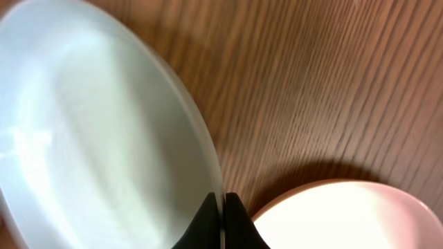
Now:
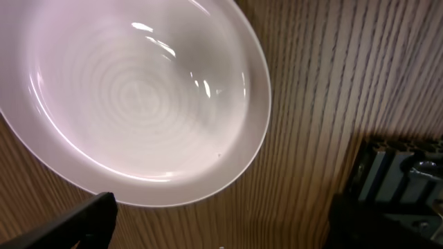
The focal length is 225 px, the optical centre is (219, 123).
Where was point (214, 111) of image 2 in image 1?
out of view
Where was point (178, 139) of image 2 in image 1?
out of view
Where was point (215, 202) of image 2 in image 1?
out of view
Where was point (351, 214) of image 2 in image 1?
on the gripper
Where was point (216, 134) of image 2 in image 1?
out of view
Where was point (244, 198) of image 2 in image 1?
out of view
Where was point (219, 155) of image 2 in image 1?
out of view
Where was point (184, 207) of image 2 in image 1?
out of view
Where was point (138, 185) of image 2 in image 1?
out of view
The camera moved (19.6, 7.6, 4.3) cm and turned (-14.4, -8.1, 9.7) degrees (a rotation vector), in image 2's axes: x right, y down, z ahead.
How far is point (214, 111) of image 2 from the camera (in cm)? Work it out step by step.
Same point in image 1: out of view, so can't triangulate
Depth by eye ≈ 16.7 cm
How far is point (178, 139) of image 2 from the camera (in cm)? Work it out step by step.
Same point in image 1: out of view, so can't triangulate
Depth by eye ≈ 18.0 cm
